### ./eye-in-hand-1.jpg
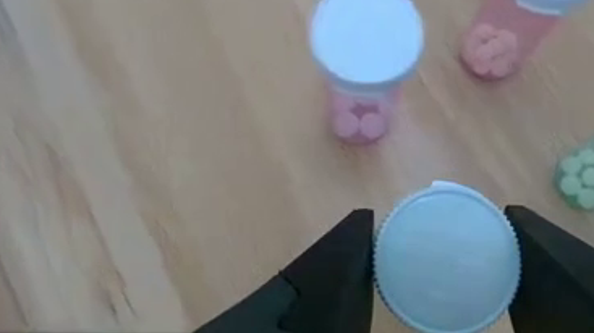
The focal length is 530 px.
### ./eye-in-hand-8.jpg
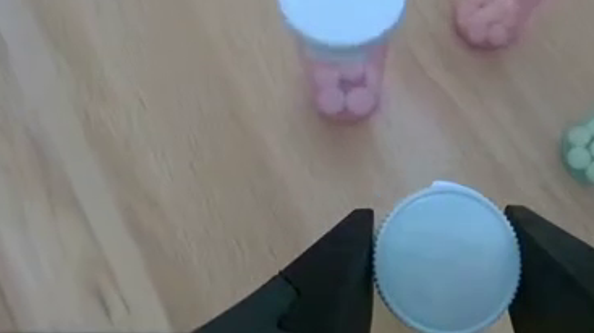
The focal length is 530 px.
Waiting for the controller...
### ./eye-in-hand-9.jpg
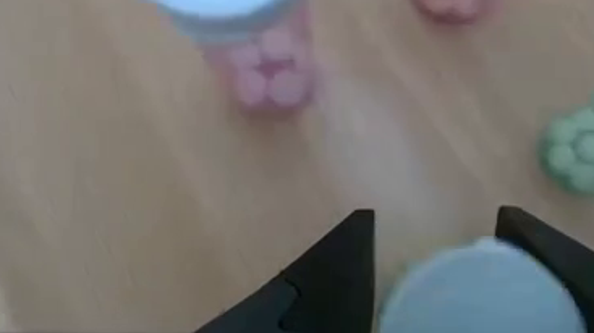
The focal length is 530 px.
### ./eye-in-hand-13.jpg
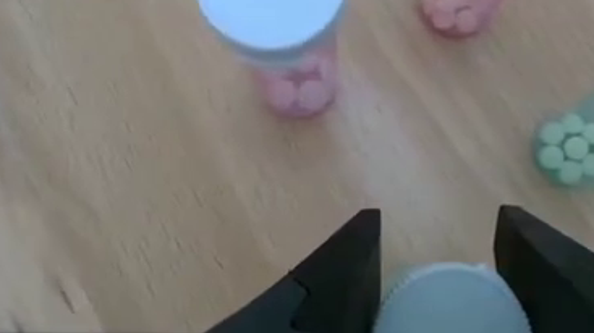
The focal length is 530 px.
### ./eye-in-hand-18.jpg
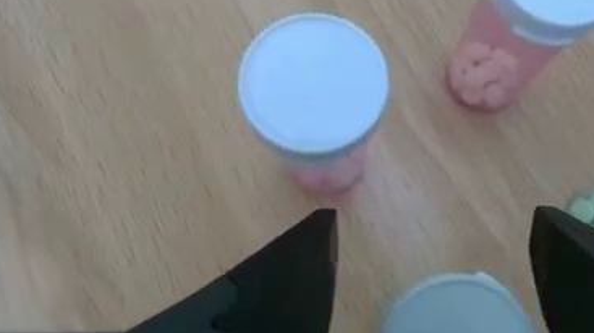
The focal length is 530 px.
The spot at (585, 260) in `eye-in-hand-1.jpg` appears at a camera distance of 74 mm.
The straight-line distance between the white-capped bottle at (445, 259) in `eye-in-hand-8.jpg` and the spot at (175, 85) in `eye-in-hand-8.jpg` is 114 mm.
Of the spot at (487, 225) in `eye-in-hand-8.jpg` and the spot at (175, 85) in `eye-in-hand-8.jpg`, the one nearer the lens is the spot at (487, 225) in `eye-in-hand-8.jpg`.
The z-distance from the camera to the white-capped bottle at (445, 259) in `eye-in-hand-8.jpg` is 84 mm.
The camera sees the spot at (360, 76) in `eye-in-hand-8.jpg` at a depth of 132 mm.
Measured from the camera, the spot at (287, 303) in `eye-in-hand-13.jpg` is 68 mm away.
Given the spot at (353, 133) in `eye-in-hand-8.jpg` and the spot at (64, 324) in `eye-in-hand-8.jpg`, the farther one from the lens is the spot at (64, 324) in `eye-in-hand-8.jpg`.
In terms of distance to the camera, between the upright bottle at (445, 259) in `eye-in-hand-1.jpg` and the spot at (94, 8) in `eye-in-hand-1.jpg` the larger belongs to the spot at (94, 8) in `eye-in-hand-1.jpg`.
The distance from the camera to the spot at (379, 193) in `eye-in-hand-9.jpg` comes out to 126 mm.
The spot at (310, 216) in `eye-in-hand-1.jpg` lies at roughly 173 mm from the camera.
